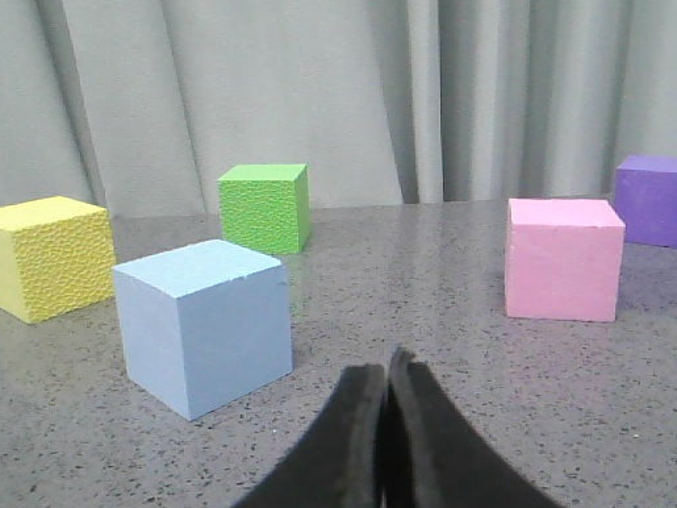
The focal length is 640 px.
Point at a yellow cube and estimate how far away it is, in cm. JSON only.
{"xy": [42, 254], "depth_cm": 39.3}
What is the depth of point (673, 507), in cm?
23.6
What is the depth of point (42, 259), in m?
0.394
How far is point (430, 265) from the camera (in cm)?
48.2
